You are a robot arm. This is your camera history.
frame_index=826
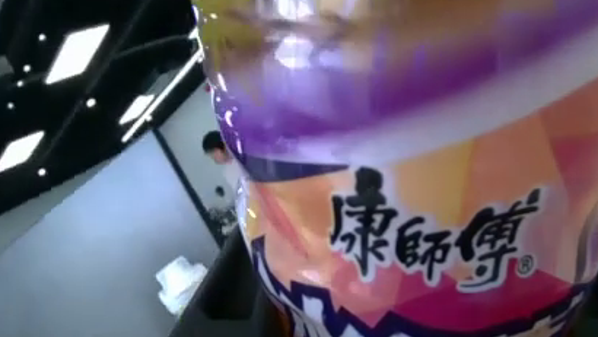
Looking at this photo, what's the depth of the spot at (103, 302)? 75.0 centimeters
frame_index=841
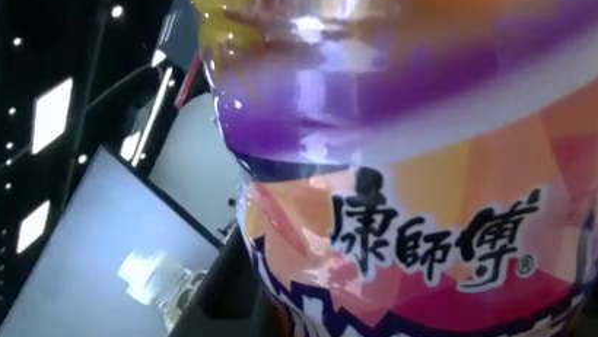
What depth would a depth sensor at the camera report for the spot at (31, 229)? 417.6 centimeters
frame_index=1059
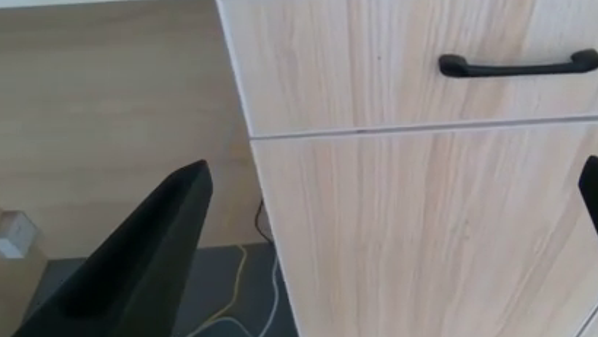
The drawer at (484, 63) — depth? 35.1 centimeters
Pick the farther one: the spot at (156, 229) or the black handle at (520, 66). the black handle at (520, 66)
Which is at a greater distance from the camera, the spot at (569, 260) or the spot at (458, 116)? the spot at (569, 260)
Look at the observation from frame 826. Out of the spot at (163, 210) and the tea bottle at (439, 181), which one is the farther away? the spot at (163, 210)
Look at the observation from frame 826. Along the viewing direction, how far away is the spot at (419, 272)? 6.2 centimeters
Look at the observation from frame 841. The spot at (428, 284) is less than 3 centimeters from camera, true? no
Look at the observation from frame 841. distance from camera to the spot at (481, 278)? 6.1 centimeters
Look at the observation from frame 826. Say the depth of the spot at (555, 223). 5.9 centimeters
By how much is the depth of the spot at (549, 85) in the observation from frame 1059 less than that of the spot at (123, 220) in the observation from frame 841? 30.8 centimeters
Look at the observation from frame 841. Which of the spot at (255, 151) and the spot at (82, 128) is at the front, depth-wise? the spot at (255, 151)
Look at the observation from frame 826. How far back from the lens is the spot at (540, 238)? 6.0 centimeters
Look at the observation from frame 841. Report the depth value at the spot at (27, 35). 316.5 centimeters
